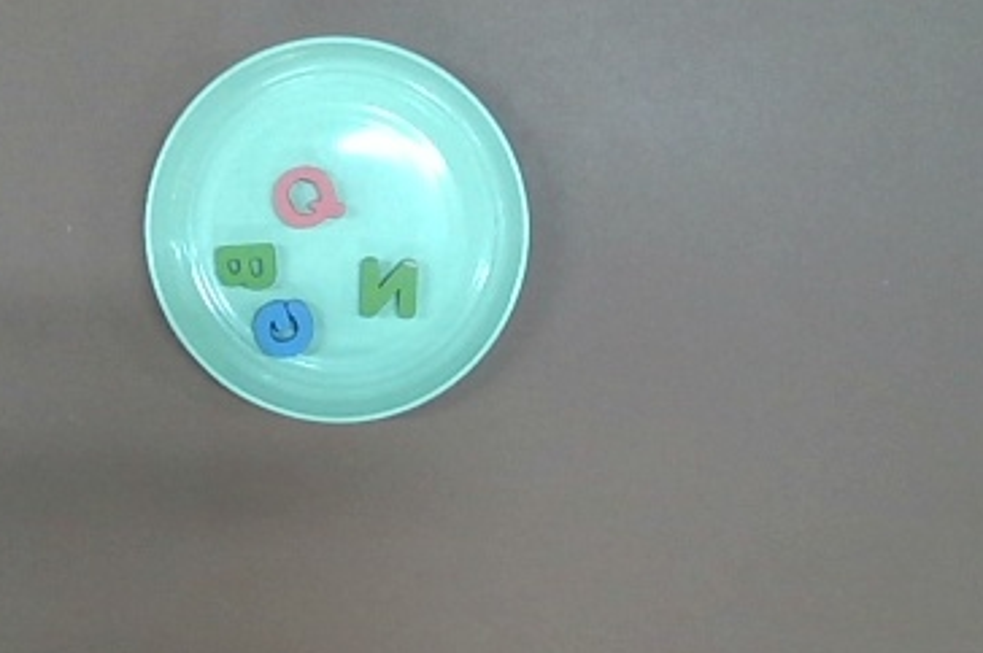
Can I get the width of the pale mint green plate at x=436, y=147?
20.0 cm
